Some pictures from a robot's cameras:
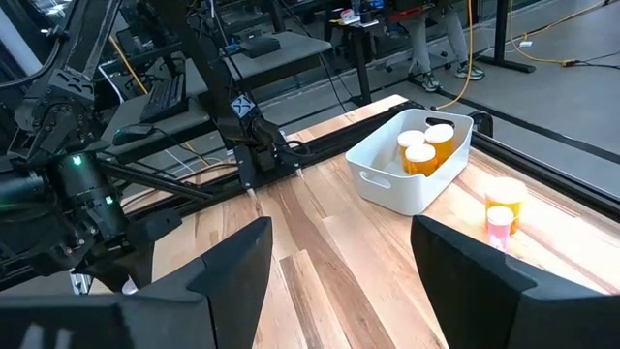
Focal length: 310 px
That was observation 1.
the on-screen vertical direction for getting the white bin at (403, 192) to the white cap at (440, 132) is up
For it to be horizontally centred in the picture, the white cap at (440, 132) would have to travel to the left.
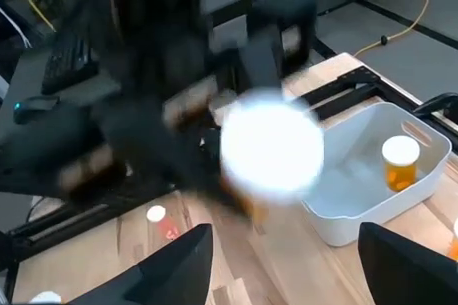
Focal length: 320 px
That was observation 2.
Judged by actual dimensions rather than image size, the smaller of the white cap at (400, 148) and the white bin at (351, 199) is the white cap.
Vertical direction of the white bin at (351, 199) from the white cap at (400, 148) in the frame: down
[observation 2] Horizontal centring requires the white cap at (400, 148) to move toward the left.
